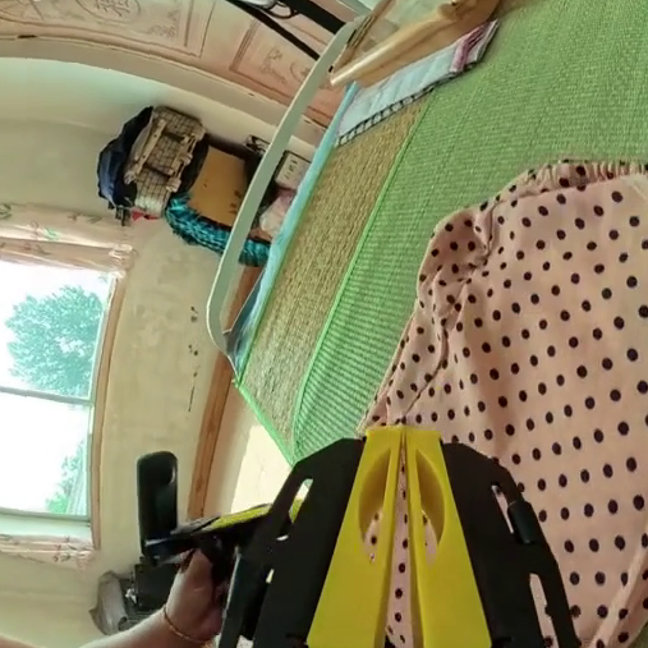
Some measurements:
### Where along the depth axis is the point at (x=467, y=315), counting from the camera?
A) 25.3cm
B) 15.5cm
A

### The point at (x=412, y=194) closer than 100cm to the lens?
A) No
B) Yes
B

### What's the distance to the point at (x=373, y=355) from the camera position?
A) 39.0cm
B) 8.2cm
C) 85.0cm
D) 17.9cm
A

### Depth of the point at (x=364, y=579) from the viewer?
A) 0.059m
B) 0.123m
A

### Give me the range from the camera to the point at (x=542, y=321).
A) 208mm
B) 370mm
A

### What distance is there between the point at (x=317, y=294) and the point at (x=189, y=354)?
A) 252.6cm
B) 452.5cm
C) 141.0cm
A

